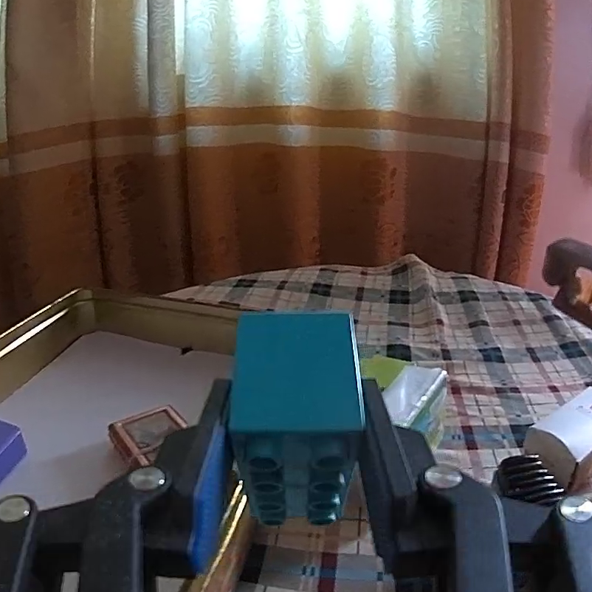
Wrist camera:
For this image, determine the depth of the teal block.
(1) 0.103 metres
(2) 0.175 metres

1

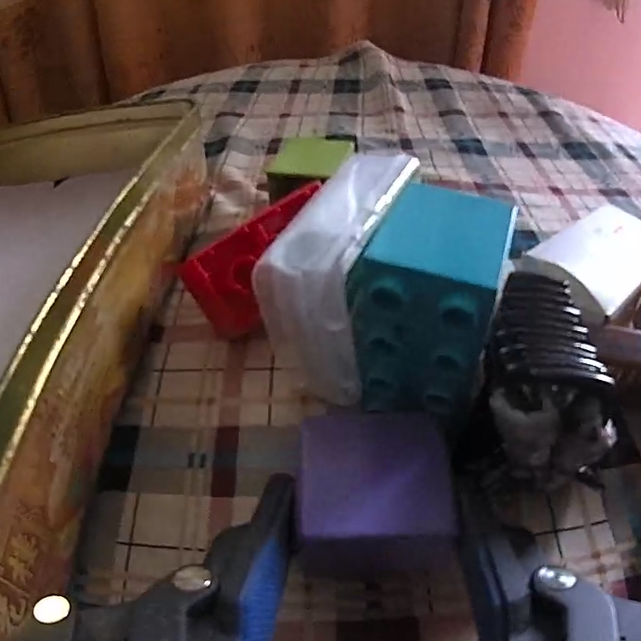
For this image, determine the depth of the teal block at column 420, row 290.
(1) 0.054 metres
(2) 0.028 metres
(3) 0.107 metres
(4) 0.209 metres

3

